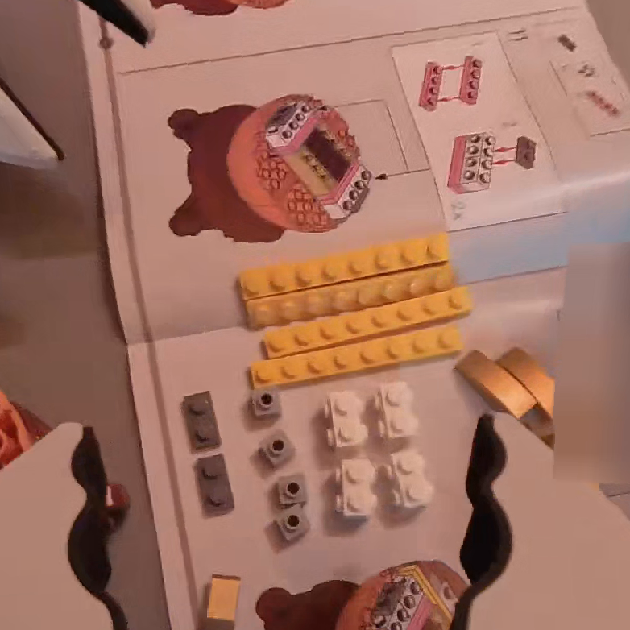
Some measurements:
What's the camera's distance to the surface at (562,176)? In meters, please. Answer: 0.221 m
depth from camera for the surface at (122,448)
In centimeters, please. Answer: 18.8 cm
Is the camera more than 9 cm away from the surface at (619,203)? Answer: yes
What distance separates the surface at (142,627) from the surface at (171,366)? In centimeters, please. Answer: 7.8 cm
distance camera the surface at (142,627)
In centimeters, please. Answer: 16.5 cm
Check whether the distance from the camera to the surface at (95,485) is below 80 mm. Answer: no
